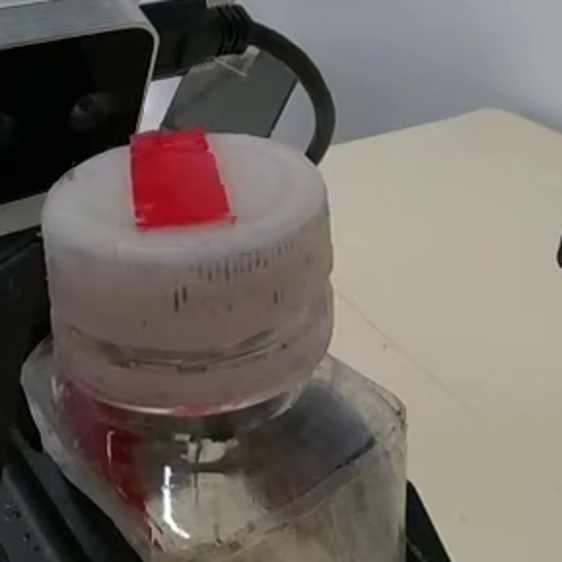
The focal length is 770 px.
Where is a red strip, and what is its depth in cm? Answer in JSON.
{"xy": [174, 174], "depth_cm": 9.8}
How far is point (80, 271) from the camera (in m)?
0.092
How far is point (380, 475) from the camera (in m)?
0.110
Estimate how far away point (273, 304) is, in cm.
9.2
